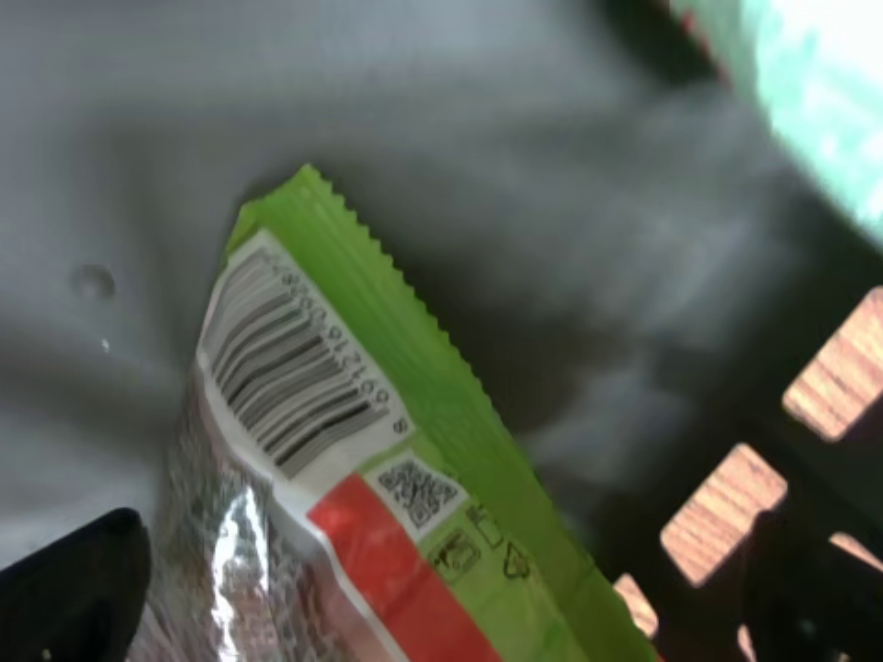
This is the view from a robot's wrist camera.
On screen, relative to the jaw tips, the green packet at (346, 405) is higher.
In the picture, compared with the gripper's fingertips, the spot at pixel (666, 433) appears higher.
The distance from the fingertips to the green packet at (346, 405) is 32 mm.
